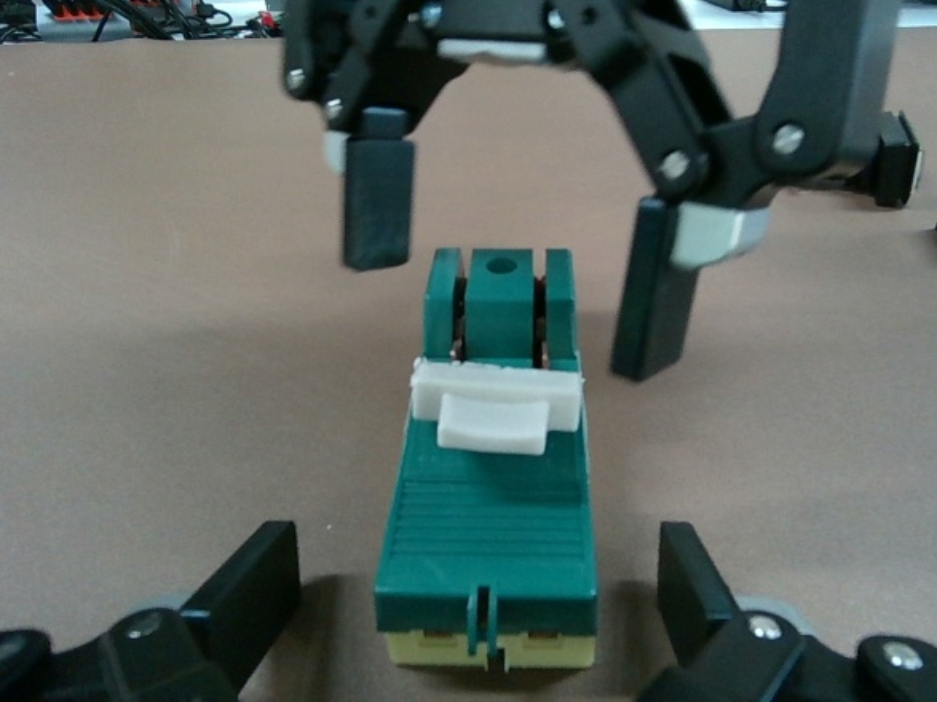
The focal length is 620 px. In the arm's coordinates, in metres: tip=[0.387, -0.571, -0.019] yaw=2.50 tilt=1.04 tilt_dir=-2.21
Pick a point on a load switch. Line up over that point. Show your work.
Load switch: pixel (487, 501)
Going straight down, the gripper lands at: (476, 559)
Gap right in the image ~ 0.004 m
Gap up in the image ~ -0.011 m, ignoring height (the point only appears above the landing spot because of the viewpoint)
Image right, in the arm's axes = (cos(yaw), sin(yaw)) = (cos(2.50), sin(2.50)) = (-0.801, 0.598)
Image up, in the arm's axes = (-sin(yaw), cos(yaw)) = (-0.598, -0.801)
Move = gap right * image right + gap up * image up = 0.004 * (-0.801, 0.598) + (-0.011) * (-0.598, -0.801) = (0.003, 0.011) m
New position = tip + move = (0.387, -0.571) + (0.003, 0.011) = (0.390, -0.560) m
Distance to move = sqrt(0.003**2 + 0.011**2) = 0.011 m
Lined up before moving (within 0.02 m)? 0.011 < 0.02, so yes
